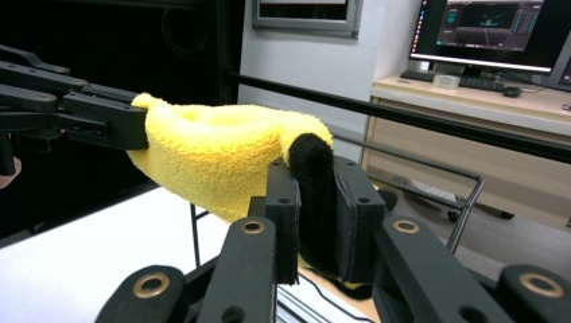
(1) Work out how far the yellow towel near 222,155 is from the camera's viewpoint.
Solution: About 13.4 centimeters.
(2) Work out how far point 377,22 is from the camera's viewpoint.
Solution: About 121.8 centimeters.
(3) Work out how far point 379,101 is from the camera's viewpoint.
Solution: About 133.4 centimeters.
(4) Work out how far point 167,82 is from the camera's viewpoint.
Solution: About 144.9 centimeters.
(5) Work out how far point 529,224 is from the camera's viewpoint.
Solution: About 162.7 centimeters.
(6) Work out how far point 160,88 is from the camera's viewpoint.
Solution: About 143.0 centimeters.
